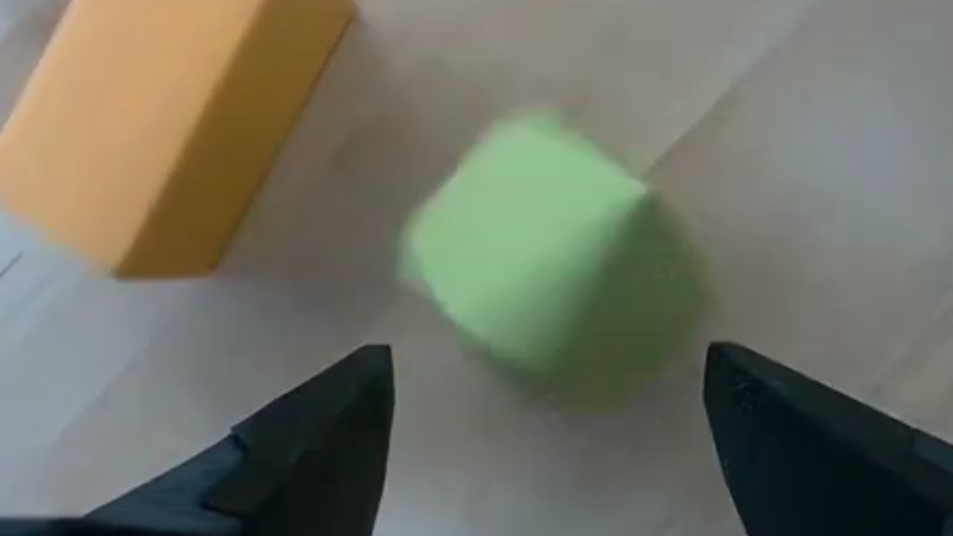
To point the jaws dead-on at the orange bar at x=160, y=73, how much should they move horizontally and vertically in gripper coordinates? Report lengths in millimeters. 62 to the left; 46 up
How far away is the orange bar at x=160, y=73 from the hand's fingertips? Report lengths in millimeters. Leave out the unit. 78
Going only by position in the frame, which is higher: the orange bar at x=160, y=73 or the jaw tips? the orange bar at x=160, y=73
